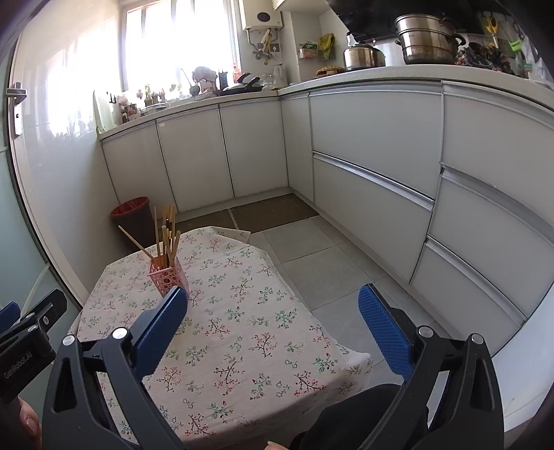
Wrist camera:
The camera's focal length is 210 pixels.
relative depth the point at [160, 88] wrt the point at [417, 97] (centimetres)	97.1
viewer distance to the point at [305, 136] (centimetres)	107.6
distant one of the point at [272, 344], the point at [224, 375]	point at [272, 344]
closest to lens, the point at [330, 261] or the point at [139, 88]	point at [330, 261]
